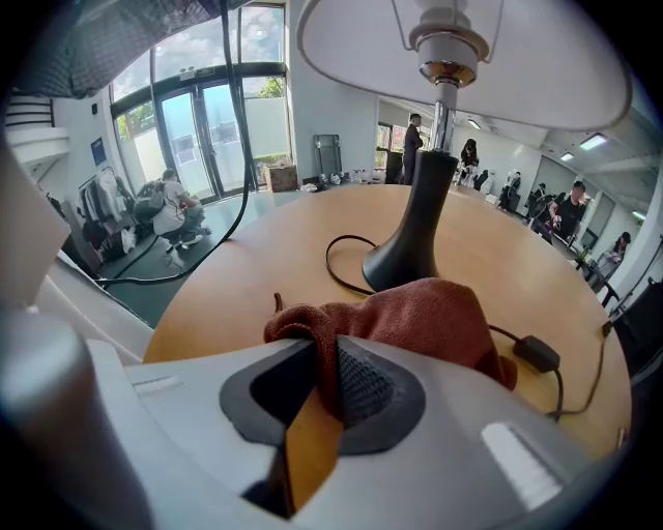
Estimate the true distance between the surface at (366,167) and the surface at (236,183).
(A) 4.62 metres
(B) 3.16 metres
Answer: B
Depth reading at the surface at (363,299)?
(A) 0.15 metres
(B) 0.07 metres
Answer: A
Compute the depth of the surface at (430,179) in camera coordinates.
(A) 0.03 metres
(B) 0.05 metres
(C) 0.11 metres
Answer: C
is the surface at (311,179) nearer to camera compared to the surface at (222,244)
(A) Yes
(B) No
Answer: B
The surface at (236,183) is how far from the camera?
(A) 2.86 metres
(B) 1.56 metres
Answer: A
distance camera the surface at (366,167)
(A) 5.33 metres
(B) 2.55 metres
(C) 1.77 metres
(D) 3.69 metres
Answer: D
